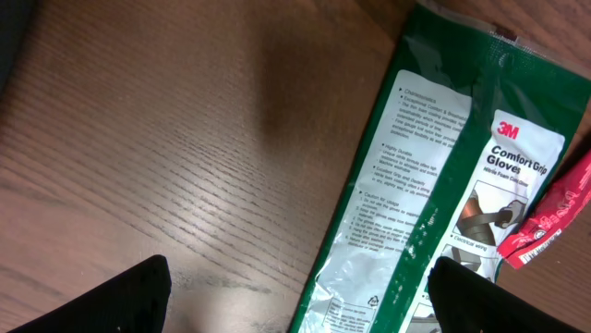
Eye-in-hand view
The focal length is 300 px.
Operator: Left or right of the gripper: the red crinkled plastic snack packet? Tell me briefly.
Robot: Right, no doubt.
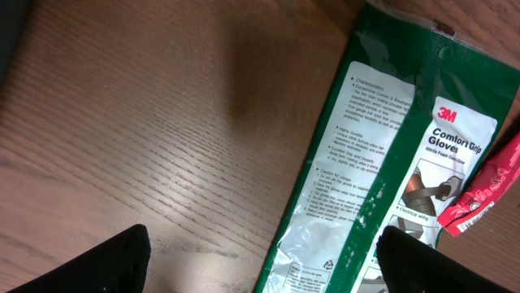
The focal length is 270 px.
Operator: Left or right of the gripper: the red crinkled plastic snack packet? Tell me briefly.
Robot: Right, no doubt.
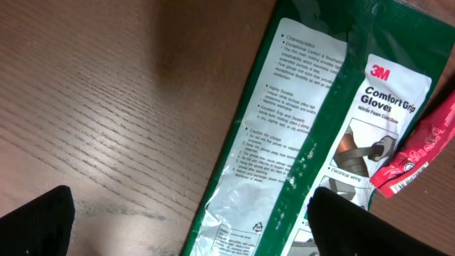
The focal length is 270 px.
Operator: Left or right of the gripper: the red crinkled plastic snack packet? Tell me briefly.
Robot: Right, no doubt.
